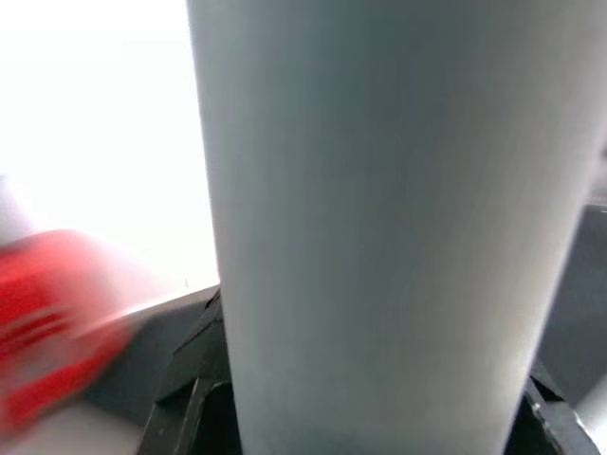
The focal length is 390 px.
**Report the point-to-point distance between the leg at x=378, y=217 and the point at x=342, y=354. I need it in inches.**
0.8 inches.

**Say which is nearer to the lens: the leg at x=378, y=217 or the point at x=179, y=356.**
The leg at x=378, y=217.

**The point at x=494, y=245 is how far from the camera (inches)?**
1.7 inches.

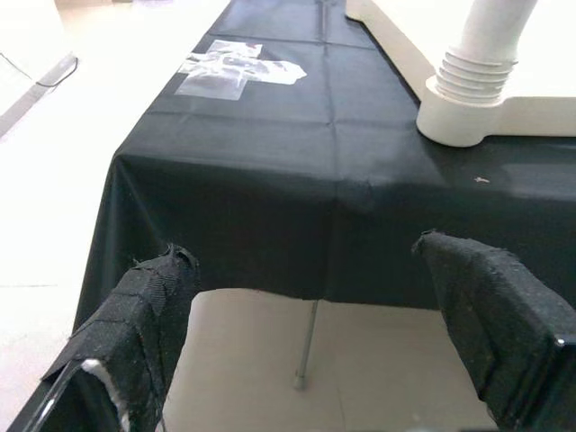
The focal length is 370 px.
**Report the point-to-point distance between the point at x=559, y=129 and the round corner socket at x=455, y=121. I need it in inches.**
4.1 inches.

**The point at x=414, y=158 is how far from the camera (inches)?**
10.0 inches.

